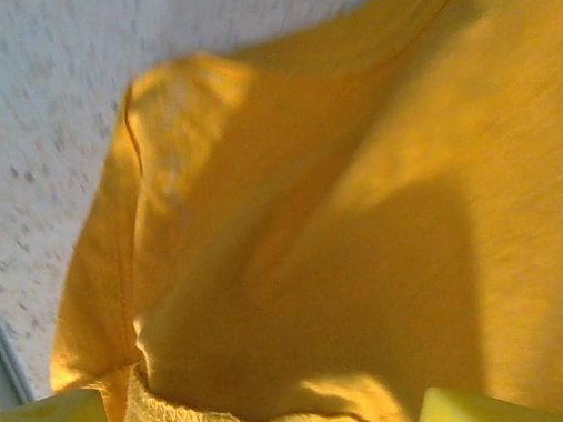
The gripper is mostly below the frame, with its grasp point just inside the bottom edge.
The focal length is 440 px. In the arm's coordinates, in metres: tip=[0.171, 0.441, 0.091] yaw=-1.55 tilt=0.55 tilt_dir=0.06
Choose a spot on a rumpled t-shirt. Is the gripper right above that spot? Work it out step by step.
Rumpled t-shirt: pixel (343, 201)
Going straight down, the gripper lands at: (266, 360)
Error right in the image ≈ 0.030 m
Error up in the image ≈ 0.059 m
Image right, in the arm's axes = (cos(yaw), sin(yaw)) = (cos(-1.55), sin(-1.55)) = (0.021, -1.000)
Image up, in the arm's axes = (-sin(yaw), cos(yaw)) = (1.000, 0.021)
Move = error right * image right + error up * image up = 0.030 * (0.021, -1.000) + 0.059 * (1.000, 0.021) = (0.060, -0.029) m
Target = tip + move = (0.171, 0.441) + (0.060, -0.029) = (0.231, 0.412) m
Length of the move = sqrt(0.060^2 + (-0.029)^2) = 0.067 m
Lined up (within 0.02 m)? 0.067 >= 0.02, so no
